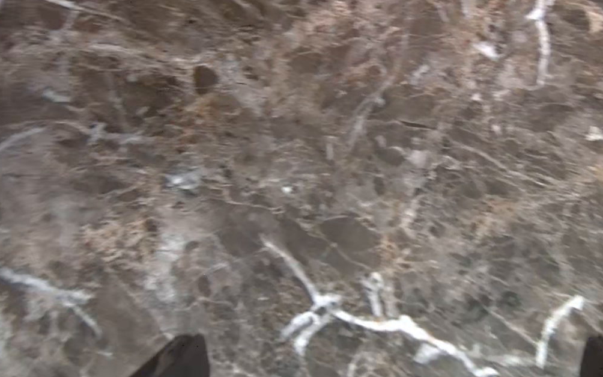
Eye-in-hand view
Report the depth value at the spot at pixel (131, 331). around 0.237 m
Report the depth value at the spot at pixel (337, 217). around 0.229 m
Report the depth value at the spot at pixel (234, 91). around 0.248 m
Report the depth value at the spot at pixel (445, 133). around 0.226 m
